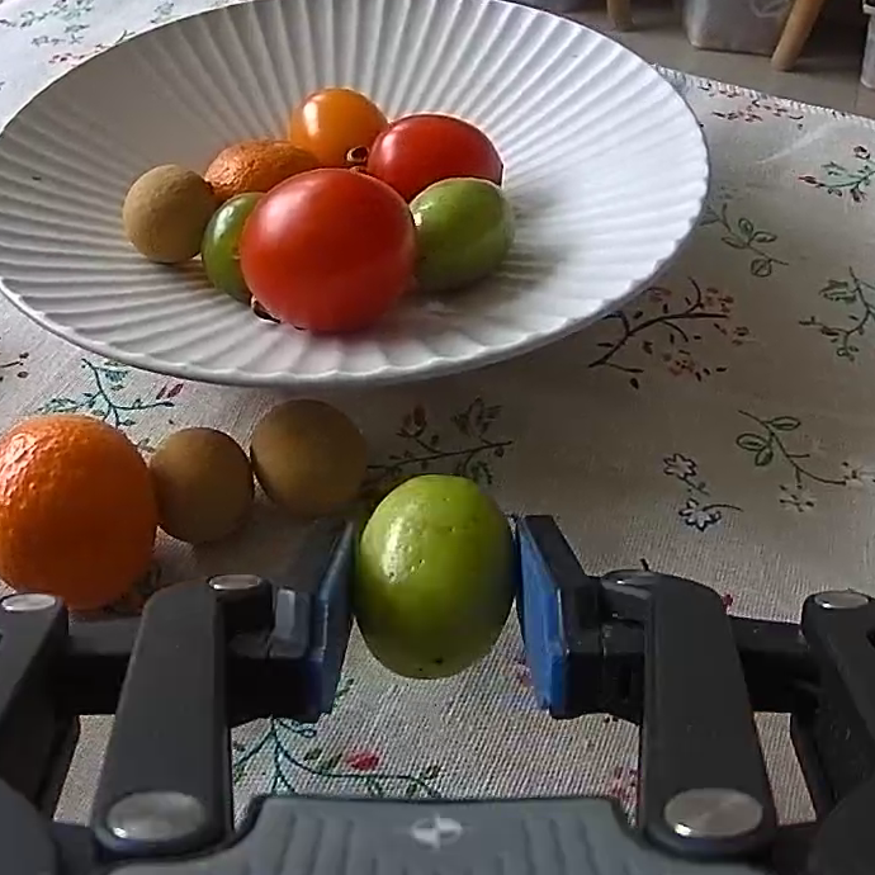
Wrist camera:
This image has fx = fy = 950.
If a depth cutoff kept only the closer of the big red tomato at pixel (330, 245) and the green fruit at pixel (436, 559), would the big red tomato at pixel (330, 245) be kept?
no
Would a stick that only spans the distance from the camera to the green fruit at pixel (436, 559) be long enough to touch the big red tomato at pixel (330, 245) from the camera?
no
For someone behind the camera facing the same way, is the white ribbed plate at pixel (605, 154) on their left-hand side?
no
